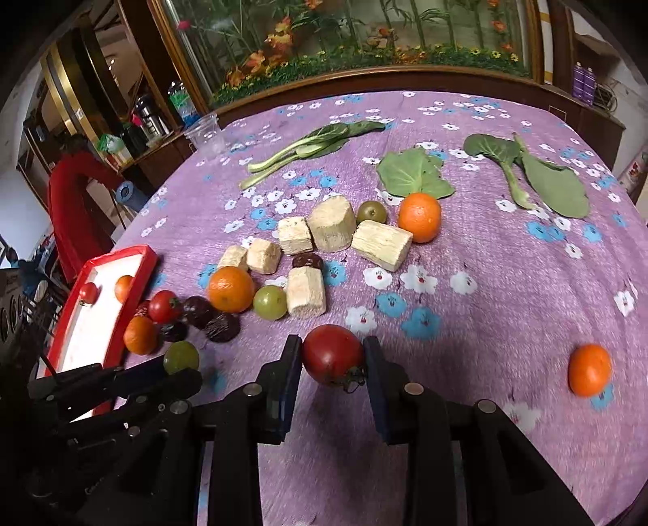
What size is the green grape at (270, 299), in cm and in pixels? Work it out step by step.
Real span ≈ 2.4 cm
Edge pixels: (270, 285), (270, 320)
Span in the image = 320 - 285 = 35 px
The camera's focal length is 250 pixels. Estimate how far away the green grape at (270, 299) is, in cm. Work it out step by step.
Depth = focal length * real span / span in the image = 250 * 2.4 / 35 = 17.1 cm
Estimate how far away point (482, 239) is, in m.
0.17
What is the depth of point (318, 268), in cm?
17.0
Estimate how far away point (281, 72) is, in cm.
91.0
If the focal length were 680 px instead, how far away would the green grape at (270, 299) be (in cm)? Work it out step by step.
Depth = focal length * real span / span in the image = 680 * 2.4 / 35 = 46.6 cm
